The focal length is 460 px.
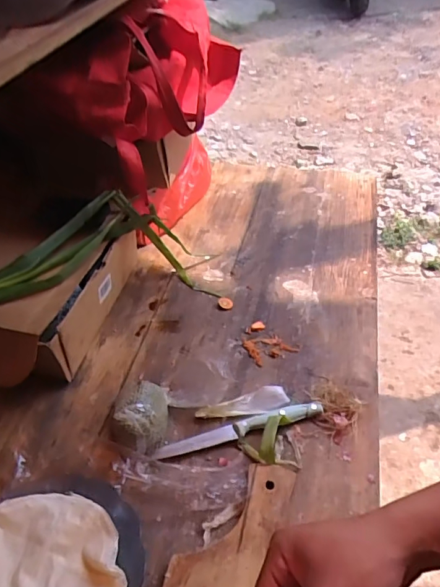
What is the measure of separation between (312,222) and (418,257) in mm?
1256

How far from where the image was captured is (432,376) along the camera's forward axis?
1533mm

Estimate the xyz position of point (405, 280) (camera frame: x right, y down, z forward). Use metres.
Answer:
(0.725, -0.051, 1.829)

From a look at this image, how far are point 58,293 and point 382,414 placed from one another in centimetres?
115.7

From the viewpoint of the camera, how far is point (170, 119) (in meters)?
0.635

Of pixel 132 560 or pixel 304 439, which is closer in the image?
pixel 132 560

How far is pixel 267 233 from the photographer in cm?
83.0

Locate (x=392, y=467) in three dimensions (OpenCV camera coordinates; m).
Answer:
(0.488, 0.492, 1.339)

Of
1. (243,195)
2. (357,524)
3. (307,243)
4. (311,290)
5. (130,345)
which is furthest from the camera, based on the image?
(243,195)

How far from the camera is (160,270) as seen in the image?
775 millimetres

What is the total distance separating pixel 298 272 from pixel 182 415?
318 mm

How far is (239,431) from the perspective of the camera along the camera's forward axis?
563mm

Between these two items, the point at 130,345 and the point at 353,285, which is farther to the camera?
the point at 353,285

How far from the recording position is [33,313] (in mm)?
569

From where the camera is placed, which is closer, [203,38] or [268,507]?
[268,507]

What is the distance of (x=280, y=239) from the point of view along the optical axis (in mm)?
819

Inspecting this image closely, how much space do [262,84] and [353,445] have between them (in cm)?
257.4

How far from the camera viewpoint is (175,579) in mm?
456

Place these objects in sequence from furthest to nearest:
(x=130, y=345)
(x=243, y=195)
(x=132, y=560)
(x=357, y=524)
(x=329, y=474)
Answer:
(x=243, y=195) → (x=130, y=345) → (x=329, y=474) → (x=132, y=560) → (x=357, y=524)

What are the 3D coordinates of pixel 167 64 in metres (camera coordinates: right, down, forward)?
(-0.078, -0.341, 0.672)

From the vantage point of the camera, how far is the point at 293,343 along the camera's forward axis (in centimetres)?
66.5

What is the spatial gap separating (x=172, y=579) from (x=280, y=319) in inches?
14.41

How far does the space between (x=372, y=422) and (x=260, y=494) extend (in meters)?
0.169
